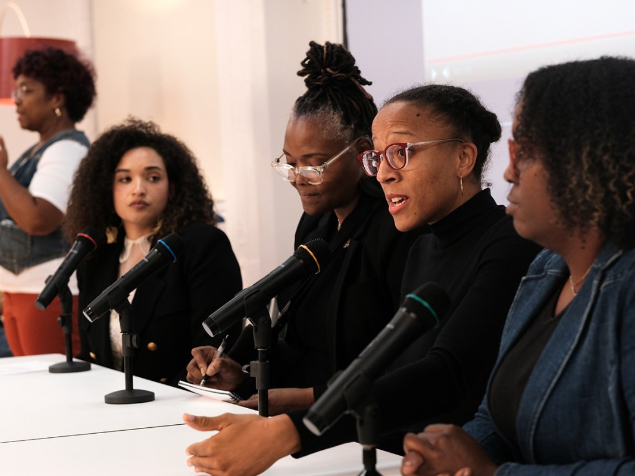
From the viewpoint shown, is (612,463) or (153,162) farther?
(153,162)

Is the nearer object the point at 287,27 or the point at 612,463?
the point at 612,463

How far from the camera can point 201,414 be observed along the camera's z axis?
2.01 meters

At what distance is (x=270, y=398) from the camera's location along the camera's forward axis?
7.42 ft

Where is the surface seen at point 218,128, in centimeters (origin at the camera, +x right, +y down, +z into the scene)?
(-57, -63, 499)

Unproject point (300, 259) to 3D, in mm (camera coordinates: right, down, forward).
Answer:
(-35, 44, 1772)

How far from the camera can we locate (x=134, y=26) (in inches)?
222

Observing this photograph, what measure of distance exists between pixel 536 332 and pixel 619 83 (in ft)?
1.43

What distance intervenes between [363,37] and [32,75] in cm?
156

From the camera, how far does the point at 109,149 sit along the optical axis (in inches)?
128

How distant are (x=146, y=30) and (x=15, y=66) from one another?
1.53 m

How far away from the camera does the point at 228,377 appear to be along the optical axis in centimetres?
235

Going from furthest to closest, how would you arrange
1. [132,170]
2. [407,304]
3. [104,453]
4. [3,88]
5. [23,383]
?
[3,88]
[132,170]
[23,383]
[104,453]
[407,304]

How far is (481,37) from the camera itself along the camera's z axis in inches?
134

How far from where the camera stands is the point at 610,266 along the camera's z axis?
129cm

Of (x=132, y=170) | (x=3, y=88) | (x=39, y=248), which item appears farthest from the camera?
(x=3, y=88)

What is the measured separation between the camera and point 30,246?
12.5 ft

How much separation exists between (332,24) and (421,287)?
10.4 feet

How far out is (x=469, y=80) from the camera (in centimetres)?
345

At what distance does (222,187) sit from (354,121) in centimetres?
254

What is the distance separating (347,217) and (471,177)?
1.81 ft

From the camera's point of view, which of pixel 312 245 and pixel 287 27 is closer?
pixel 312 245

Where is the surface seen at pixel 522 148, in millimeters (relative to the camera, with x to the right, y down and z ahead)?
(325, -142, 1367)
